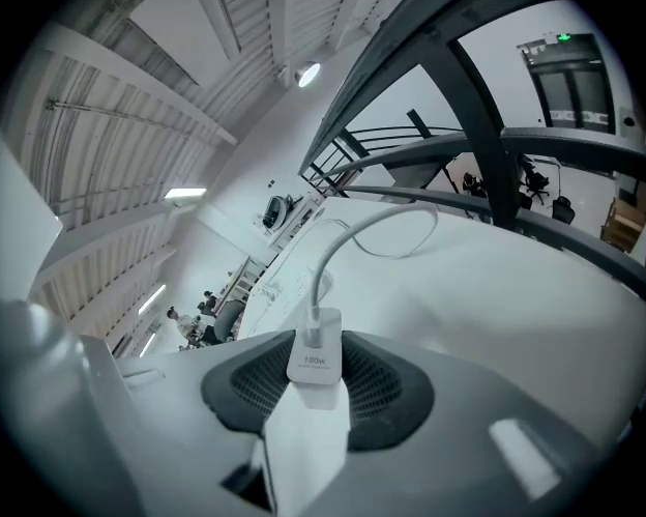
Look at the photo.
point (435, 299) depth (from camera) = 0.12 metres
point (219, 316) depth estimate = 1.25 metres
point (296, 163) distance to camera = 3.34 metres
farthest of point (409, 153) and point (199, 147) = point (199, 147)
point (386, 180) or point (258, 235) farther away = point (258, 235)
